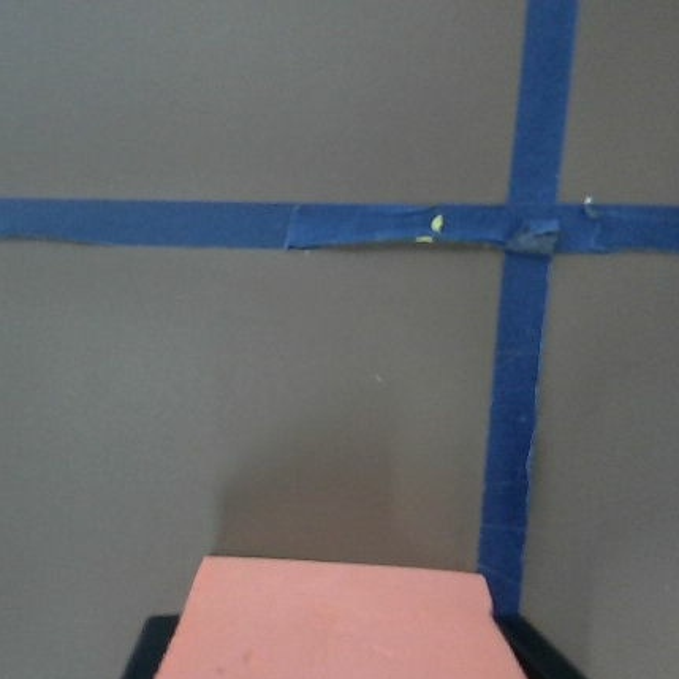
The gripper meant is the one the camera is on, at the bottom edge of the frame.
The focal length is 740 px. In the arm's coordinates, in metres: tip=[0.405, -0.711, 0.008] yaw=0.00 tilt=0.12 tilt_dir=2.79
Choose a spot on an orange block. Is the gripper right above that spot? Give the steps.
Orange block: pixel (303, 660)
Spot straight below the gripper: (337, 627)
Gap right in the image: about -0.004 m
Gap up in the image: about 0.012 m, after correcting for the viewing angle (in raw pixels, the point is below the landing spot)
Image right, in the arm's axes = (cos(yaw), sin(yaw)) = (cos(0.00), sin(0.00)) = (1.000, 0.000)
Image up, in the arm's axes = (-sin(yaw), cos(yaw)) = (0.000, 1.000)
Move = gap right * image right + gap up * image up = -0.004 * (1.000, 0.000) + 0.012 * (0.000, 1.000) = (-0.004, 0.012) m
Target = tip + move = (0.405, -0.711) + (-0.004, 0.012) = (0.401, -0.699) m
Length of the move = sqrt((-0.004)^2 + 0.012^2) = 0.013 m
Lined up (within 0.02 m)? 0.013 < 0.02, so yes
